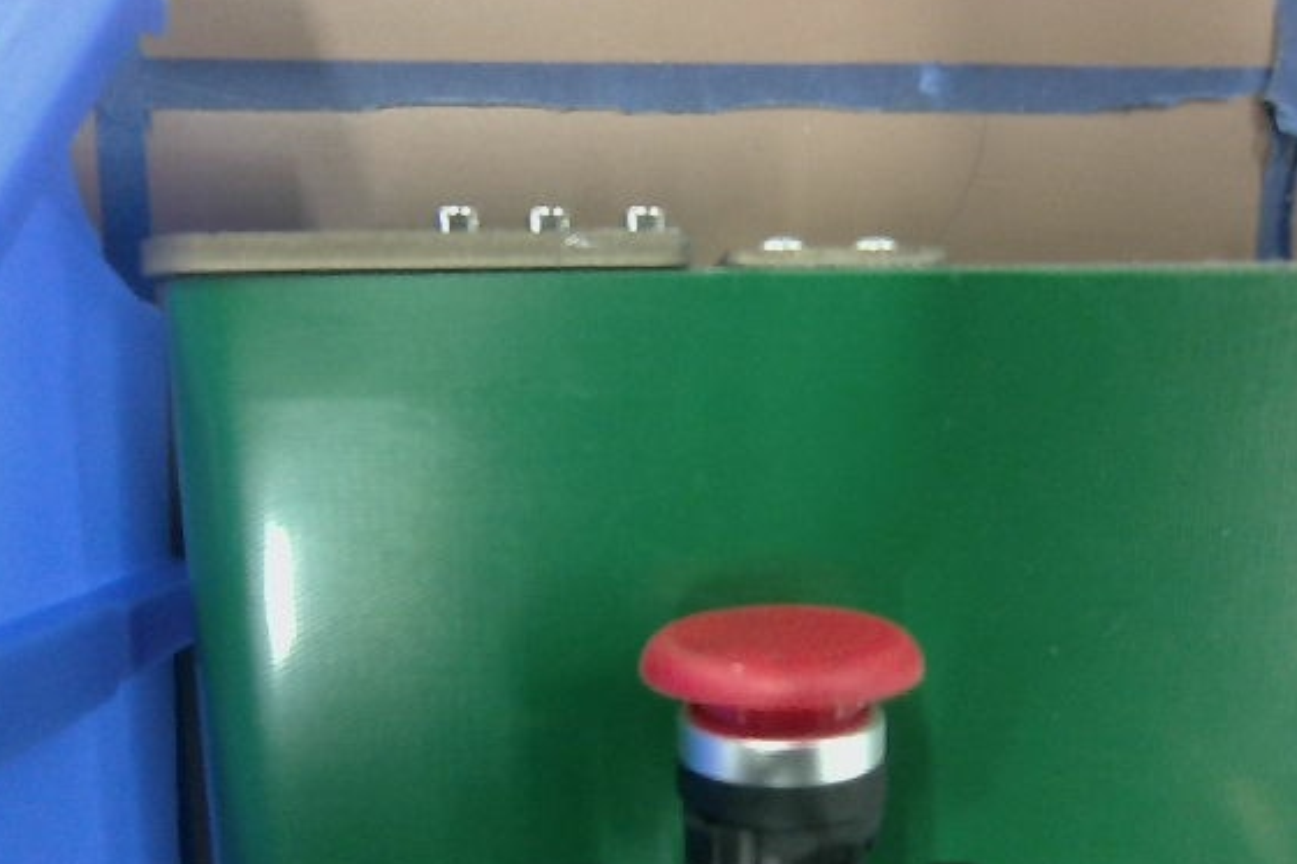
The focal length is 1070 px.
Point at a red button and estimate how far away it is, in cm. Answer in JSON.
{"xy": [777, 659], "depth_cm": 14.0}
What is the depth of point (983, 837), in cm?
17.3
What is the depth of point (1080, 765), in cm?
17.3
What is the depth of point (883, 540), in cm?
16.6
